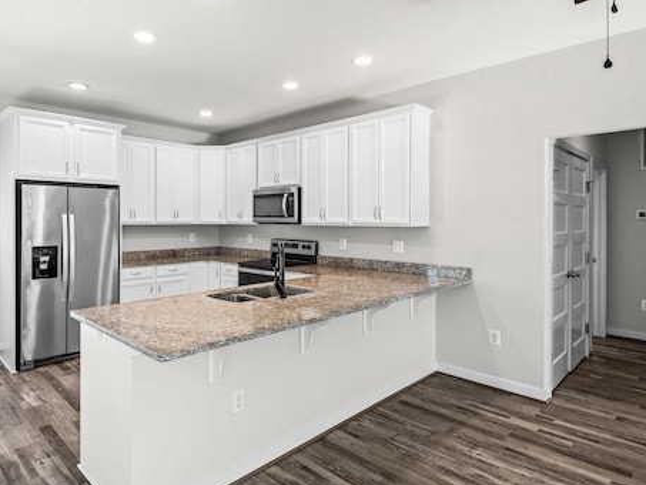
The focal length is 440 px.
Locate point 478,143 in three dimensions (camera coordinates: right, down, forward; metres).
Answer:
(1.28, -0.84, 3.84)

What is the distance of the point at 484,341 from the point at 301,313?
7.20 ft

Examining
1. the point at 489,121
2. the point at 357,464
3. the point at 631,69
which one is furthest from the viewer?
the point at 489,121

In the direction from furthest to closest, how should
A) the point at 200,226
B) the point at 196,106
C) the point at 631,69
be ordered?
1. the point at 200,226
2. the point at 196,106
3. the point at 631,69

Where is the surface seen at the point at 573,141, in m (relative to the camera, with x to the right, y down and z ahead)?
(2.35, -0.97, 4.45)

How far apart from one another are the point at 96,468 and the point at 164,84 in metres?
3.12

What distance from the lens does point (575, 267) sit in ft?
14.3

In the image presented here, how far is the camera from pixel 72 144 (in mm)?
3974

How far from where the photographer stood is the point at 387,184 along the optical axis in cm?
398

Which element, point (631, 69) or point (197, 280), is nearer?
point (631, 69)

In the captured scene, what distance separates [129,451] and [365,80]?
338 cm

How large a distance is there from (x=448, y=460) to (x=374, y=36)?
2718mm

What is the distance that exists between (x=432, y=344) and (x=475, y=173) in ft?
5.17

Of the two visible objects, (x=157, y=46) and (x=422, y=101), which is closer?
(x=157, y=46)

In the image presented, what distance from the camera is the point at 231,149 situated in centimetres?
548

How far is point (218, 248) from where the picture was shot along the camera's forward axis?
6.29 meters

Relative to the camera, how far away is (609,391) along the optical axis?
3906 millimetres

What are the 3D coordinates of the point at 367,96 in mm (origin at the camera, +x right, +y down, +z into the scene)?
(424, -1474, 4422)

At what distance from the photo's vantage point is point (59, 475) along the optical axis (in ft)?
7.46

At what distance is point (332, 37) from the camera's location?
2.98 m

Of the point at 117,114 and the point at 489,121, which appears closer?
the point at 489,121

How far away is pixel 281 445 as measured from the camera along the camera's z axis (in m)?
2.64

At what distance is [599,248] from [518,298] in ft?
8.13
